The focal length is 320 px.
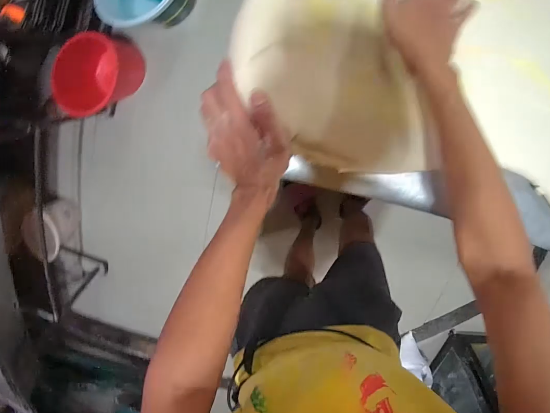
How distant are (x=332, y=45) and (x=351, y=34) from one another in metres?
0.030

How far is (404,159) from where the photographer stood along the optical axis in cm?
36.9

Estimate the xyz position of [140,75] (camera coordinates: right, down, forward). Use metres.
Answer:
(-0.553, -0.551, 1.154)

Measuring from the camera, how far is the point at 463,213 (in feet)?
0.929

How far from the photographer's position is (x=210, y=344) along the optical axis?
0.884ft

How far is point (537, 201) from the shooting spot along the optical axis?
39.4 centimetres

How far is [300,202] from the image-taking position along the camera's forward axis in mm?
1286

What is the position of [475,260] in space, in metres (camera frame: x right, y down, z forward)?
(0.196, 0.049, 0.263)

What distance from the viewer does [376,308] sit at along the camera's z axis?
0.586m

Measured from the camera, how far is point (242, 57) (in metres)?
0.320

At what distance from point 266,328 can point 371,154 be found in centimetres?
44.0

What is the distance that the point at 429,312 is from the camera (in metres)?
1.515

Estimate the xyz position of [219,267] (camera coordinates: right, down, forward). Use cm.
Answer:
(-5.5, 6.0, 30.9)

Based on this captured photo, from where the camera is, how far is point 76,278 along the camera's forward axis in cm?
145.8
